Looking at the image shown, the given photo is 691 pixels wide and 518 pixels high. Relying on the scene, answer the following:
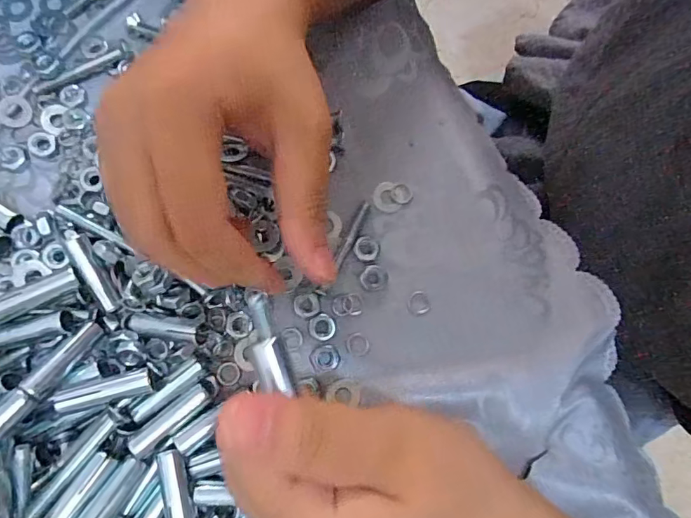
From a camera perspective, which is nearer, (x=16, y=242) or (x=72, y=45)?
(x=16, y=242)

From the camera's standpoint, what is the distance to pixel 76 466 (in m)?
0.20

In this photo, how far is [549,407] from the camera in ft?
0.77

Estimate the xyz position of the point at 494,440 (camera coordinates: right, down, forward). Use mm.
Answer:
(72, 88, 231)

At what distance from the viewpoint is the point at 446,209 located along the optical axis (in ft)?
0.84

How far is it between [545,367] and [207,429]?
0.17 meters

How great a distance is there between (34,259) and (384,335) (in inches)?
6.90

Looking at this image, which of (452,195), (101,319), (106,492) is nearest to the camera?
(106,492)

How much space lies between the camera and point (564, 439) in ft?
0.77

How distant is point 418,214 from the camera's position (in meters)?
0.25

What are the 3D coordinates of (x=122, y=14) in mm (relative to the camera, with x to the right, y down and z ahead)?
(-124, -137, 267)

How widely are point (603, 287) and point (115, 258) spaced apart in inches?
9.81

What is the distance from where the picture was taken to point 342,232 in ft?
0.82

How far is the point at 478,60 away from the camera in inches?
45.24

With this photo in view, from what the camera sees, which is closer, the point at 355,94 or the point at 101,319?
the point at 101,319

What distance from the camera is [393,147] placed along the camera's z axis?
0.26 meters

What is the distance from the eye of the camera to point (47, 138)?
0.829 ft

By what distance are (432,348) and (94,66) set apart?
0.761 ft

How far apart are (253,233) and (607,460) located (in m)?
0.21

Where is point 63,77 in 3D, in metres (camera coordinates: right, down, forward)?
(-0.151, -0.097, 0.255)

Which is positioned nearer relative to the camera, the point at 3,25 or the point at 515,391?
the point at 515,391

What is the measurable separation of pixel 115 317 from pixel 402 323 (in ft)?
0.46

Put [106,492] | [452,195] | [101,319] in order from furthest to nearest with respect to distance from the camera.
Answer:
[452,195]
[101,319]
[106,492]
